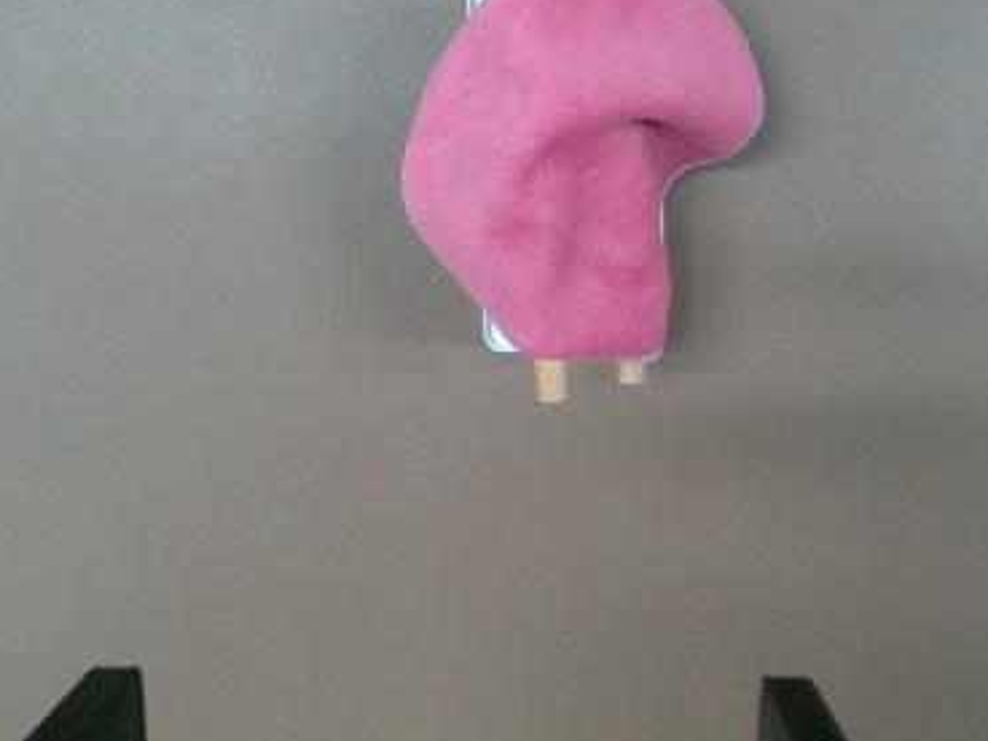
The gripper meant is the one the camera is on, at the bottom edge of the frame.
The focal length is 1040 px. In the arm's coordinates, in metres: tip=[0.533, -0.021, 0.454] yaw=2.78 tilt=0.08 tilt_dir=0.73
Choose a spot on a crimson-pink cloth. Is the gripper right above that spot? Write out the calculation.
Crimson-pink cloth: pixel (600, 73)
Where the gripper would land: (532, 324)
Offset right in the image ≈ 0.036 m
Offset up in the image ≈ 0.131 m
Image right, in the arm's axes = (cos(yaw), sin(yaw)) = (cos(2.78), sin(2.78)) = (-0.935, 0.354)
Image up, in the arm's axes = (-sin(yaw), cos(yaw)) = (-0.354, -0.935)
Move = offset right × image right + offset up × image up = 0.036 × (-0.935, 0.354) + 0.131 × (-0.354, -0.935) = (-0.080, -0.110) m
Goal = tip + move = (0.533, -0.021) + (-0.080, -0.110) = (0.453, -0.131) m
Length of the move = √((-0.080)² + (-0.110)²) = 0.136 m
Lined up (within 0.02 m)? 0.136 ≥ 0.02, so no
